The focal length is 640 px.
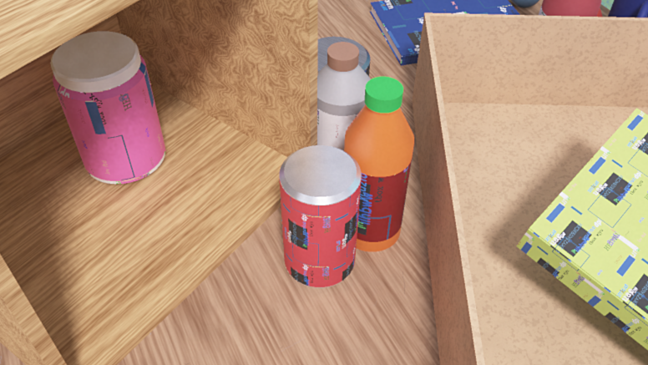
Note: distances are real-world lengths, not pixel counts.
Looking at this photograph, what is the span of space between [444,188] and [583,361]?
0.183m

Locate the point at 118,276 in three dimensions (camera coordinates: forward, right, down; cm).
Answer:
(56.9, -18.3, 8.4)

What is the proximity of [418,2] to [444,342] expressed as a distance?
0.529 metres

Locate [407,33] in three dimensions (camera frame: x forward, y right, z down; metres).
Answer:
(0.828, 0.110, -0.194)

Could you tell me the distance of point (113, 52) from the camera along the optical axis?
22.66 inches

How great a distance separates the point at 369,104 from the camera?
1.633 feet

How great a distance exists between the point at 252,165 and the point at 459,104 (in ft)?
0.854

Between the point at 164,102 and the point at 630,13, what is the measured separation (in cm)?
56.9

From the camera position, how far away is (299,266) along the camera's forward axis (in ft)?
1.824

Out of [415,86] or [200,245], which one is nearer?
[200,245]

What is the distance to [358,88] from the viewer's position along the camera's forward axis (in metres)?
0.608

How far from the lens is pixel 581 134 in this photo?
71.5cm

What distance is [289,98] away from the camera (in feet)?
2.006

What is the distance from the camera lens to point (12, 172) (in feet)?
2.152

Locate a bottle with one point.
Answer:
[381, 163]

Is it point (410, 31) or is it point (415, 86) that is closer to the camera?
point (415, 86)

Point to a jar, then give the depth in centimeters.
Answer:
[108,106], 56.8 centimeters

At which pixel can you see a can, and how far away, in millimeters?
[320,215], 498 millimeters

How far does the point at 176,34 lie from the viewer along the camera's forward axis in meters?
0.662

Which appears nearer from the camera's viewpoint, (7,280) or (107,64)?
(7,280)
